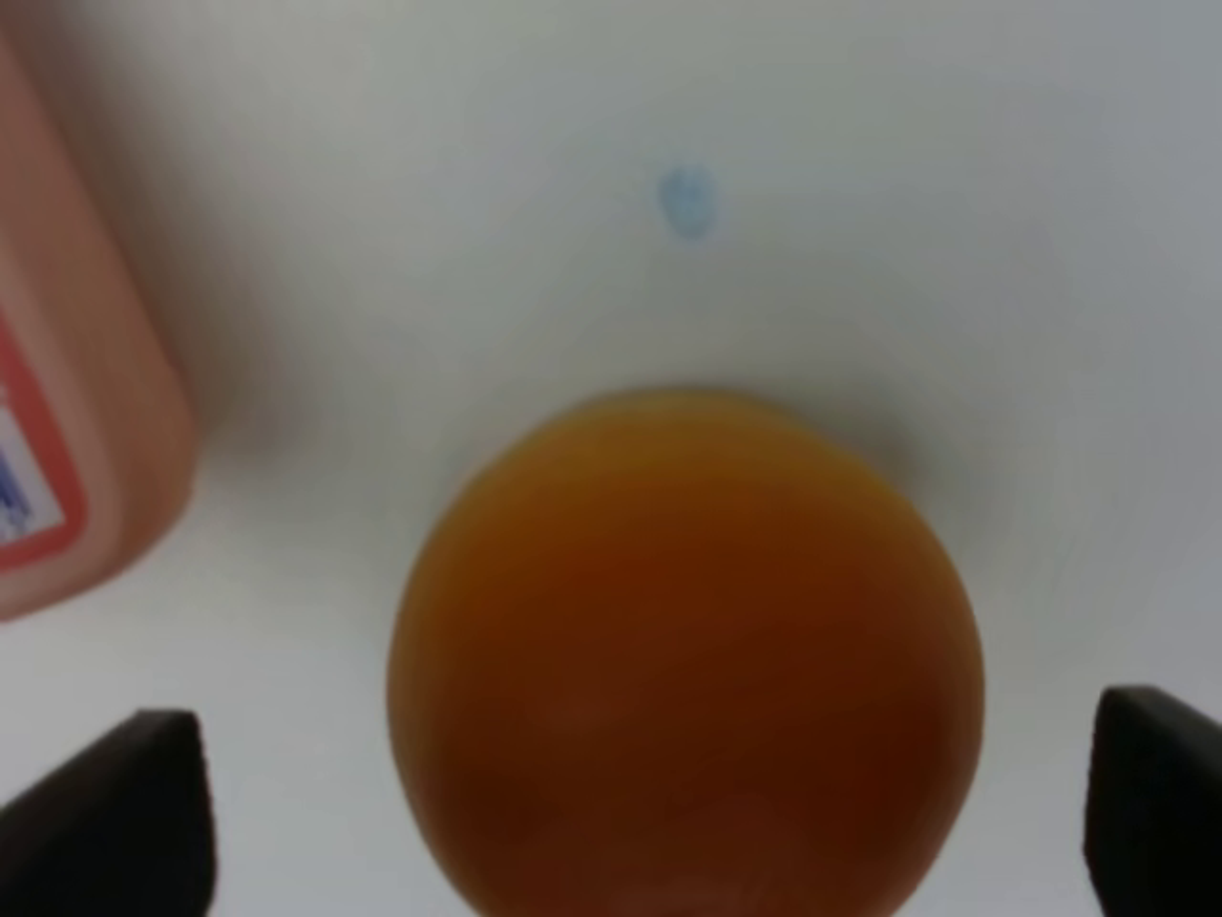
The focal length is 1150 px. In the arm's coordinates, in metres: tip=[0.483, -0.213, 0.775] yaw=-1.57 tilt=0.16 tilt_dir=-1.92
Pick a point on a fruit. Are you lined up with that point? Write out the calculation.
Fruit: pixel (690, 650)
Spot straight below the gripper: (655, 762)
Offset right in the image ≈ 0.004 m
Offset up in the image ≈ 0.011 m
Image right, in the arm's axes = (cos(yaw), sin(yaw)) = (cos(-1.57), sin(-1.57)) = (0.001, -1.000)
Image up, in the arm's axes = (-sin(yaw), cos(yaw)) = (1.000, 0.001)
Move = offset right × image right + offset up × image up = 0.004 × (0.001, -1.000) + 0.011 × (1.000, 0.001) = (0.011, -0.004) m
New position = tip + move = (0.483, -0.213) + (0.011, -0.004) = (0.494, -0.217) m
Length of the move = √(0.011² + (-0.004)²) = 0.012 m
Lined up (within 0.02 m)? 0.012 < 0.02, so yes
